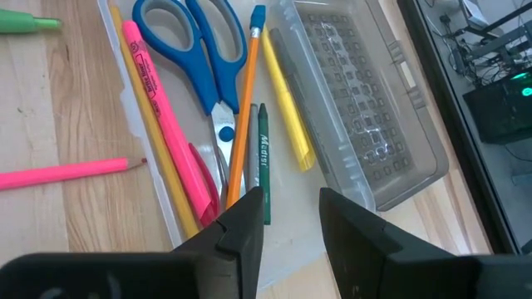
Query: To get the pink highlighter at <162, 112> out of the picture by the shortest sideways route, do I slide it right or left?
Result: Left.
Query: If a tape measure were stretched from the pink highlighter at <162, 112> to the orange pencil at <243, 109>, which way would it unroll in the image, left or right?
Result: Right.
